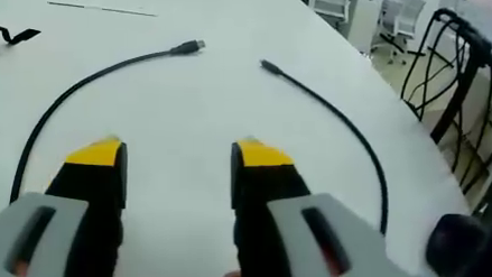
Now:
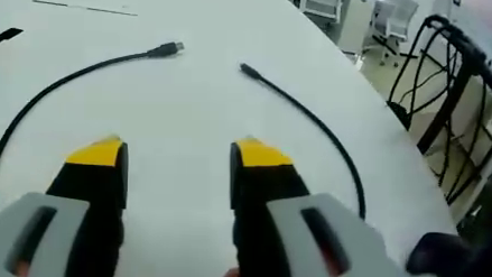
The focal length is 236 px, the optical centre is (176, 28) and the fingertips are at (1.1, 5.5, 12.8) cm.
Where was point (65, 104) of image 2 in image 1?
[91, 101]
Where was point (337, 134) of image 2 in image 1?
[356, 124]
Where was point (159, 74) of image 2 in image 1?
[180, 72]
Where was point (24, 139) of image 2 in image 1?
[52, 137]
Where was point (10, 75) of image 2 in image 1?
[31, 74]
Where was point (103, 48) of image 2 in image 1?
[126, 47]
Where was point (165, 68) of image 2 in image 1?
[186, 66]
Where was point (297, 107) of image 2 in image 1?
[318, 100]
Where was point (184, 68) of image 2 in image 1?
[205, 66]
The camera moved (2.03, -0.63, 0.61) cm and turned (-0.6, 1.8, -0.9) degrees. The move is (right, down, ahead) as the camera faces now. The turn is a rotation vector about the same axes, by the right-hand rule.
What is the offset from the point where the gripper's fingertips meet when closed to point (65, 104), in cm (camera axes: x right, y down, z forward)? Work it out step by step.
Match in image 1: (91, 101)
Lens distortion: too large to triangulate
Depth by eye ≈ 21.5 cm
Right of the camera ≈ -11.4 cm
Down from the camera ≈ 7.9 cm
From the fingertips = (right, down, depth) - fingertips = (-11.4, 7.9, 21.5) - (1.1, 5.5, 12.8) = (-12.5, 2.4, 8.7) cm
If I closed now, would that point be between the fingertips? no
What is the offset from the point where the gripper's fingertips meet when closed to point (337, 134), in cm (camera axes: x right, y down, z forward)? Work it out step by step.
Match in image 1: (356, 124)
Lens distortion: too large to triangulate
Depth by eye ≈ 19.5 cm
Right of the camera ≈ 17.8 cm
Down from the camera ≈ 11.6 cm
From the fingertips = (right, down, depth) - fingertips = (17.8, 11.6, 19.5) - (1.1, 5.5, 12.8) = (16.7, 6.1, 6.7) cm
If I closed now, would that point be between the fingertips? no
